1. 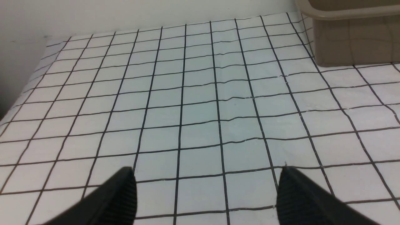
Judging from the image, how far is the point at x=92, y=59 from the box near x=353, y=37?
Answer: approx. 39.9 centimeters
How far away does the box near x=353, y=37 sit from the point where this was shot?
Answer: approx. 34.9 centimeters
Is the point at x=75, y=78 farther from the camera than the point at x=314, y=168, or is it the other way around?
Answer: the point at x=75, y=78
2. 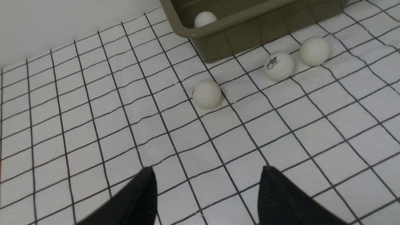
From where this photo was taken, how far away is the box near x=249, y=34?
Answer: approx. 41.4 centimeters
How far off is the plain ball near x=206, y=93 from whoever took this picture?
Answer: approx. 37.6 centimeters
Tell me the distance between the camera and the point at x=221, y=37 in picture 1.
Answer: approx. 49.3 centimeters
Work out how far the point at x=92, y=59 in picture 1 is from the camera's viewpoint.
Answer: approx. 48.8 centimeters
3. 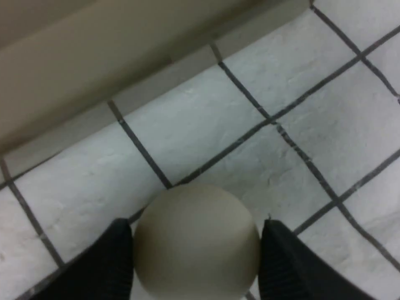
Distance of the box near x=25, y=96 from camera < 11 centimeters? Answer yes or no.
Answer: yes
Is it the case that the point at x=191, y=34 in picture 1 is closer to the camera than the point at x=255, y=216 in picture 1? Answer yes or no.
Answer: no
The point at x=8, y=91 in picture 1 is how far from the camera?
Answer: approx. 66.0 centimeters
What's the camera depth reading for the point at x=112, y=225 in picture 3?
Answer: approx. 11.0 centimeters
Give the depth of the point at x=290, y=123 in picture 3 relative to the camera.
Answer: approx. 15.2 centimeters
